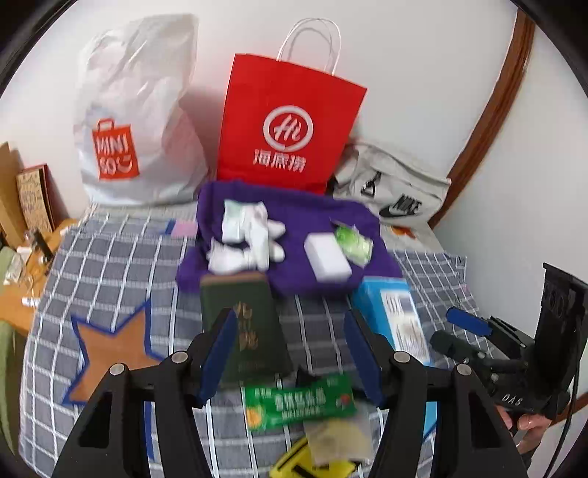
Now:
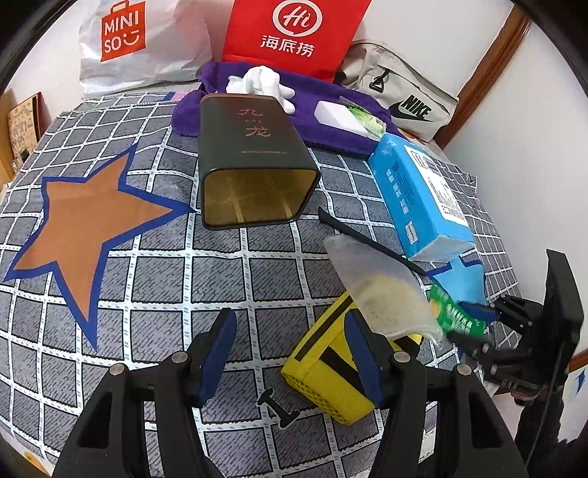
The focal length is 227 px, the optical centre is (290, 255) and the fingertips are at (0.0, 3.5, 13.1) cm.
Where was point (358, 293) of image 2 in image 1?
[320, 433]
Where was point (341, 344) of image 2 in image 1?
[306, 460]
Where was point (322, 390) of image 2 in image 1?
out of view
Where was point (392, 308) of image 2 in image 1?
[341, 444]
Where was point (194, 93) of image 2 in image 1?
[193, 252]
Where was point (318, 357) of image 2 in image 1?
[292, 469]
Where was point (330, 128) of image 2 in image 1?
[315, 280]
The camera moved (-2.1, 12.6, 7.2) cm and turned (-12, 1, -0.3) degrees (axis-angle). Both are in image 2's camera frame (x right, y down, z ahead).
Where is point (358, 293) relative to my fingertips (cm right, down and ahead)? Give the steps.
Same point in image 1: (320, 433)
Lens distortion: too large to triangulate
Estimated depth ≈ 15.9 cm
Right of the camera ≈ 5.0 cm
Down from the camera ≈ 2.8 cm
Offset = (right, down, depth) − fingertips = (5.0, 2.8, 15.9) − (0.0, 3.5, 13.1) = (5.0, -0.7, 2.8) cm
Between the fingers? no
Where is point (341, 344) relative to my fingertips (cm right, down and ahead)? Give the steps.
Same point in image 1: (306, 460)
Lens distortion: too large to triangulate
Estimated depth ≈ 13.8 cm
Right of the camera ≈ 3.3 cm
Down from the camera ≈ 5.8 cm
Offset = (right, down, depth) − fingertips = (3.3, 5.8, 13.8) − (0.0, 3.5, 13.1) = (3.3, 2.3, 0.7) cm
Between the fingers? no
